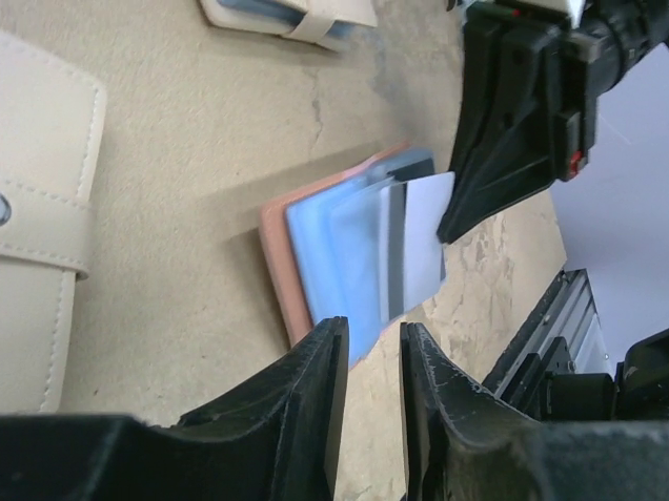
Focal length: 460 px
the beige wallet located at (23, 102) depth along approach from the jaw tips:
0.034 metres
end effector lateral offset to the beige wallet located at (23, 102):
Left: 0.096 metres
